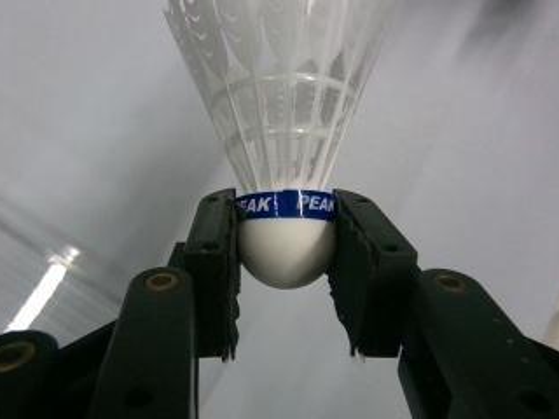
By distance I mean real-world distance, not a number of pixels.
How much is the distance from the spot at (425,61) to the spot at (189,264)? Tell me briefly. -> That's roughly 9.6 inches.
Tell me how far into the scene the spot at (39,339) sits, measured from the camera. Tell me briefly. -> I'd say 2.3 inches.
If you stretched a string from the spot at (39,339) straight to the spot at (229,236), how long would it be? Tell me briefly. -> roughly 1.7 inches
